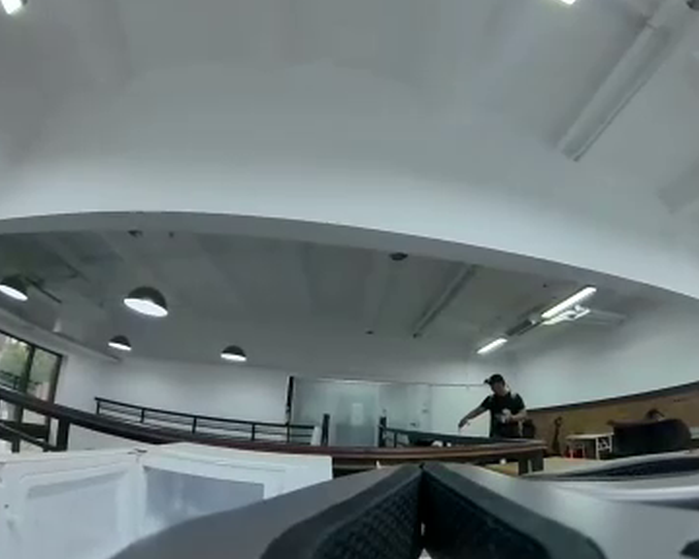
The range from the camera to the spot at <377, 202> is 176 cm.
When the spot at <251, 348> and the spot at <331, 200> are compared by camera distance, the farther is the spot at <251, 348>.
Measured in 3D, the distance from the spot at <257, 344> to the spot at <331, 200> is 461 cm.
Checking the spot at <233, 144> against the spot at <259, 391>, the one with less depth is the spot at <233, 144>.
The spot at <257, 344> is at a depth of 568 cm.
